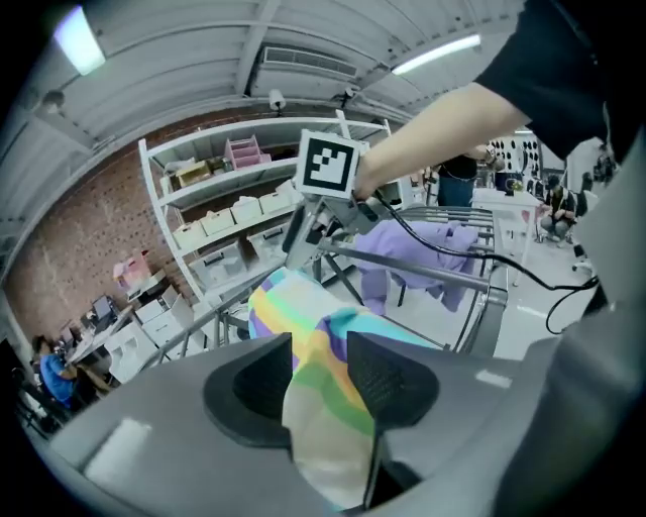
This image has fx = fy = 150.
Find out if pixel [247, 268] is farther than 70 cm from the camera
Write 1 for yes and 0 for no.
1
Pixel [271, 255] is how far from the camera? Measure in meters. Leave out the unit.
1.305
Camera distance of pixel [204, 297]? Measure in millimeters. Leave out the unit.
1055
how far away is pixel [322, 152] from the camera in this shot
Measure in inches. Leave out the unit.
5.7
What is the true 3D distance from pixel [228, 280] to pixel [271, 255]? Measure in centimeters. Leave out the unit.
42.2
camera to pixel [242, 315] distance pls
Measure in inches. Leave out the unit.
42.1
